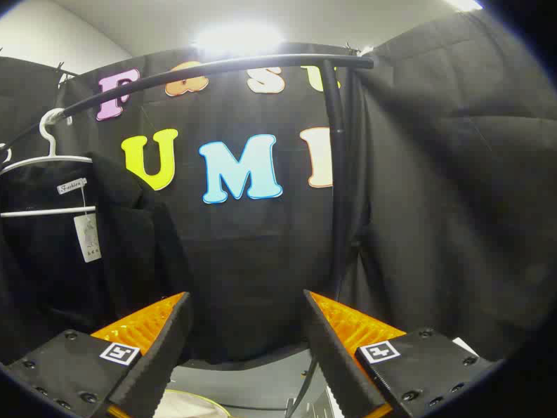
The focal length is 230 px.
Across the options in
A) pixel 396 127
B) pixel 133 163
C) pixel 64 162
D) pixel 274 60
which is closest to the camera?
pixel 274 60

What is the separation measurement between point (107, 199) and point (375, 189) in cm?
93.0

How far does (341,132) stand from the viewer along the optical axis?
21.9cm

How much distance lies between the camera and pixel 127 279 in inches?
12.57

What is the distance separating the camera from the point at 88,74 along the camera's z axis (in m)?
0.75

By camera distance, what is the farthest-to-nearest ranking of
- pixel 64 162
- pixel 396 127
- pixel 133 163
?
pixel 133 163
pixel 396 127
pixel 64 162

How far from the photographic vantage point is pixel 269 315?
101.3 centimetres

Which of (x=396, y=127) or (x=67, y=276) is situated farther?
(x=396, y=127)

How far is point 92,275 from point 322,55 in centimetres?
53.2

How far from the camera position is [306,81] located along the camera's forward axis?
3.084 ft

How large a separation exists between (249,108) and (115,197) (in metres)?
0.84

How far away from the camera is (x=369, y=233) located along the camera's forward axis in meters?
0.94

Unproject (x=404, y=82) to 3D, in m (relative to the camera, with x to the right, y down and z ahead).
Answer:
(0.539, -0.563, 0.672)

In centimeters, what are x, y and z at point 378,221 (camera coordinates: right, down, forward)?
(42.6, 6.3, 89.0)

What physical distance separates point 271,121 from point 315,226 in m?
0.57

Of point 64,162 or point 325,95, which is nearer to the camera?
point 325,95

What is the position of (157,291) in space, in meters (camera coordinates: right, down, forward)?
(-0.216, 0.176, 0.345)

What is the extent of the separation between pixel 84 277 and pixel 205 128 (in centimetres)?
87.6

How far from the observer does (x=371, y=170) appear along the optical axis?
2.984ft

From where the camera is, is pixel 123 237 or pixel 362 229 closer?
pixel 123 237

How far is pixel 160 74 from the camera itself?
0.20 metres

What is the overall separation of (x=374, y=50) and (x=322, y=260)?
118.9 centimetres

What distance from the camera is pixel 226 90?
3.032 feet
